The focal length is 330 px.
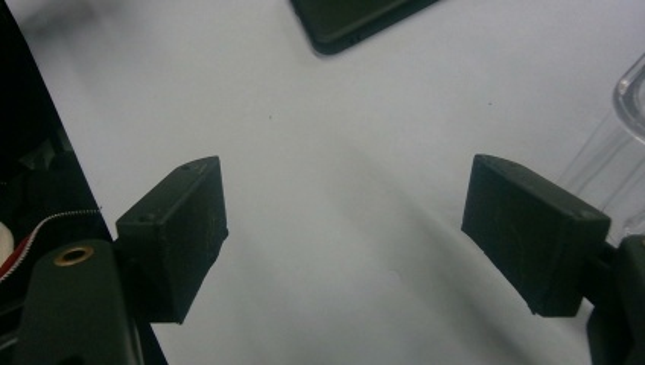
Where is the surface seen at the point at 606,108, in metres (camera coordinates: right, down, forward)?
(0.116, -0.030, 0.133)

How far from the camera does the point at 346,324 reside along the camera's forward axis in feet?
0.433

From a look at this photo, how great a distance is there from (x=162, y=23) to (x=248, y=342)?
25.2cm

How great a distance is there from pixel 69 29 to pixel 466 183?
37.6 centimetres

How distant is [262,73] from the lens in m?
0.204

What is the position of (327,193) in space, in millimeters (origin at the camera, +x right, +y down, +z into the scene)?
(3, 6, 157)

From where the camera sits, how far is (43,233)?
230 mm

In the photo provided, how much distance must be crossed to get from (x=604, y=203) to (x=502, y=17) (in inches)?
4.07

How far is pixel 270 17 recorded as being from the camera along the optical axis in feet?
0.735

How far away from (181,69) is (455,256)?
0.698 feet

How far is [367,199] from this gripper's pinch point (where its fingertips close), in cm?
3.9

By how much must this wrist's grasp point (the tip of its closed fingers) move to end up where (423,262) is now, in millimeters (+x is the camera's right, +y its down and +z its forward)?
(32, 26, 20)

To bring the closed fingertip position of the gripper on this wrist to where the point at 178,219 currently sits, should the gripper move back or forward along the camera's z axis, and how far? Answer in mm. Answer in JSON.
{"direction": "back", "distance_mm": 39}

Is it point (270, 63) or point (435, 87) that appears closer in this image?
point (435, 87)

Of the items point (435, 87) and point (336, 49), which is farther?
point (336, 49)

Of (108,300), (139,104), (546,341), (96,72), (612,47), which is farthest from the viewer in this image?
(96,72)

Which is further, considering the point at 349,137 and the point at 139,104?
the point at 139,104

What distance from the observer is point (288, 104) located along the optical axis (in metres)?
0.188

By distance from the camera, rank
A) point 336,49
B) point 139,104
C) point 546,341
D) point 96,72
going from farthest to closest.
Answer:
1. point 96,72
2. point 139,104
3. point 336,49
4. point 546,341

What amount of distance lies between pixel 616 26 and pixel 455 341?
6.05 inches

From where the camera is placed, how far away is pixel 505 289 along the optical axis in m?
0.120

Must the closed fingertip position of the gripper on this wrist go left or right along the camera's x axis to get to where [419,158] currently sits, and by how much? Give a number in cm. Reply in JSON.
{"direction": "right", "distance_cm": 3.5}

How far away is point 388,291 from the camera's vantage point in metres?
0.132

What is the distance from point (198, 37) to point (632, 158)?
25.7cm

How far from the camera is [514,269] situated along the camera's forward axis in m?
0.082

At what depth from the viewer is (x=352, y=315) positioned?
0.132 metres

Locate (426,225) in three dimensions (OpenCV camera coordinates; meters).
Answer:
(0.044, 0.018, 0.137)
